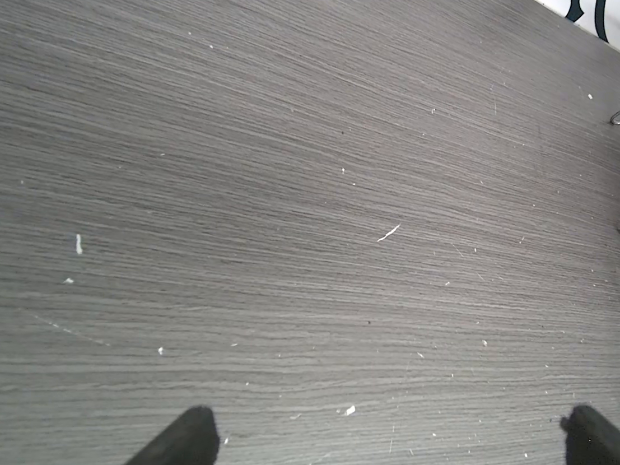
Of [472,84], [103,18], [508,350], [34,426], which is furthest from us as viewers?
[472,84]

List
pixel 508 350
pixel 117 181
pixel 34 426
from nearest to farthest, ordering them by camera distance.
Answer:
pixel 34 426
pixel 117 181
pixel 508 350

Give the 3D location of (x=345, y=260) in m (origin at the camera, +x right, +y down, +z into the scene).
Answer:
(0.027, 0.018, 0.266)

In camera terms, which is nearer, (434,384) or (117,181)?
(117,181)

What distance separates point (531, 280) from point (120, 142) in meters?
0.329

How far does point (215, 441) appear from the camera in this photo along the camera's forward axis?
10.7 cm

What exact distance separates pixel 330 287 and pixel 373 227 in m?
0.054

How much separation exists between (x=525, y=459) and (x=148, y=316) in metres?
0.280

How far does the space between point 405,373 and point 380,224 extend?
0.332ft

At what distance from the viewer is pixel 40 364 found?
210 mm

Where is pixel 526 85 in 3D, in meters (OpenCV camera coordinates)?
(0.242, -0.154, 0.375)

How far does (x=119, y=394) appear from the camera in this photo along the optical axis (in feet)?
0.706

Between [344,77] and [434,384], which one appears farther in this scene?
[344,77]

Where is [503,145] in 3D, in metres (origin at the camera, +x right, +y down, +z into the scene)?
(0.194, -0.081, 0.342)

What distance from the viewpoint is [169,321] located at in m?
0.229

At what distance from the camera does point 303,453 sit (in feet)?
0.756

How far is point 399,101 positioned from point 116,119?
20.6 centimetres

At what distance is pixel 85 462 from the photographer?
8.10 inches

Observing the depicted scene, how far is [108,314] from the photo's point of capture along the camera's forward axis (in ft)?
0.727

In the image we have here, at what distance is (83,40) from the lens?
25.1 centimetres

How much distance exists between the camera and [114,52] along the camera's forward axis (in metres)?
0.255

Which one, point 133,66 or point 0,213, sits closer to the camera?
point 0,213

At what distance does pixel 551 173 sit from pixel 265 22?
0.307 metres
